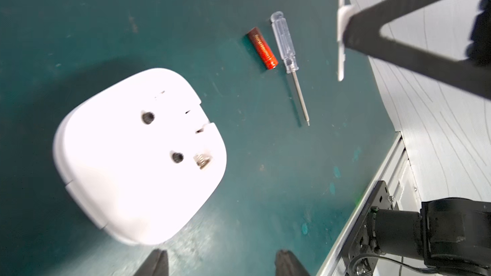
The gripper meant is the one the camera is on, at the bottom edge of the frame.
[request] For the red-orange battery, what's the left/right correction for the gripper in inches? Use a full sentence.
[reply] Taken left-right from the claw, the red-orange battery is located 1.5 inches to the right.
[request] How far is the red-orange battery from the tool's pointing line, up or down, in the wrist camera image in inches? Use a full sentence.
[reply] In the gripper frame, the vertical correction needed to align with the red-orange battery is 2.7 inches up.
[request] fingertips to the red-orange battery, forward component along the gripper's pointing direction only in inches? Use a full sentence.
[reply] Along the tool axis, the red-orange battery sits beyond the tool tip by 8.4 inches.
